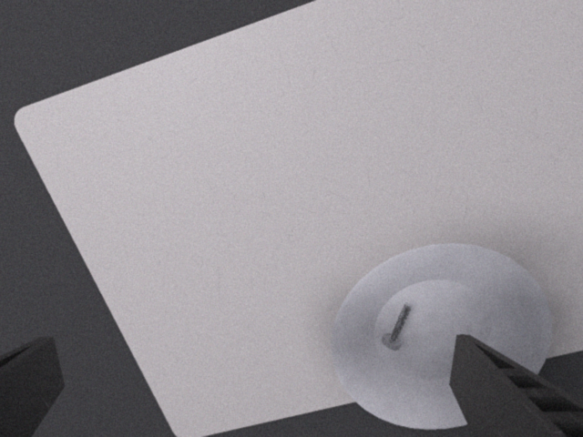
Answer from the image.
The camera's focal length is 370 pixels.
measured depth of the plate seen at x=431, y=326 (centimetres) = 28
lens-to-point at x=111, y=375 distance (centimetres) = 31
the bolt seen at x=393, y=336 ↔ the plate seen at x=431, y=326 distance (centimetres) = 3
depth at the point at x=36, y=335 (centimetres) = 30
